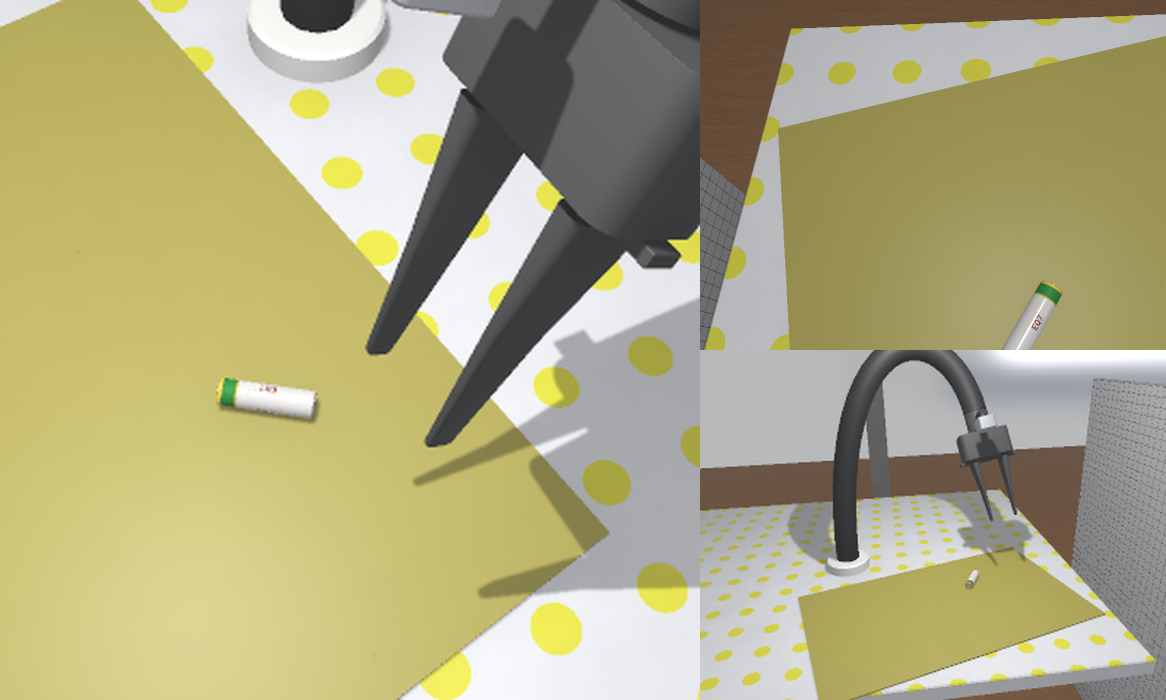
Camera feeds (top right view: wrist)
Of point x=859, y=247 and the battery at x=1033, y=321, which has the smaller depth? the battery at x=1033, y=321
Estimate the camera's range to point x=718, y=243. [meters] 0.765m
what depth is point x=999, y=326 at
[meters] 0.272m
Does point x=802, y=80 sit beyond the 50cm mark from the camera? no
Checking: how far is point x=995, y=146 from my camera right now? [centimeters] 32.9cm
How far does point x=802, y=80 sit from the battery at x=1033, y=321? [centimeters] 27.3cm
